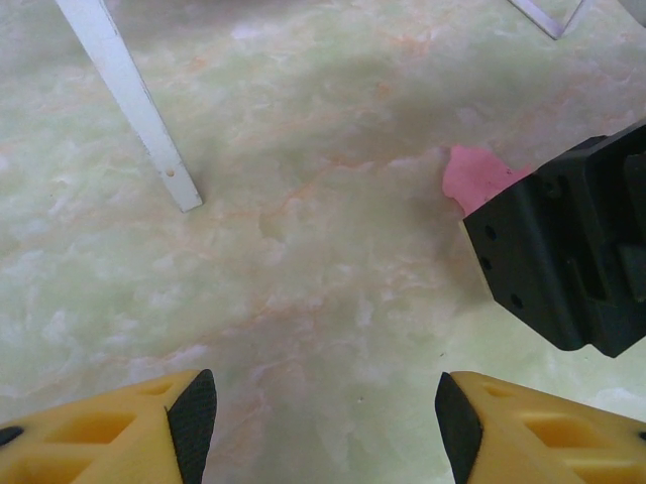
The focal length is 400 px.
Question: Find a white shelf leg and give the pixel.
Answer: 131,101

